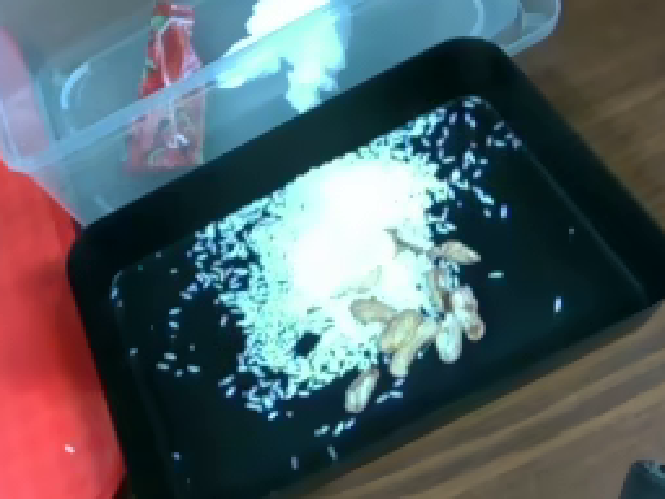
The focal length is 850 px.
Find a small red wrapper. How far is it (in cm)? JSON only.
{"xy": [167, 131], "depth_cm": 45.3}
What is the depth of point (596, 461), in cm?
36.5
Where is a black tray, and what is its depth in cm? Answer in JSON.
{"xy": [570, 243], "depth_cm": 42.2}
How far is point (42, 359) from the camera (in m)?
0.49
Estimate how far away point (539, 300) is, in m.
0.41
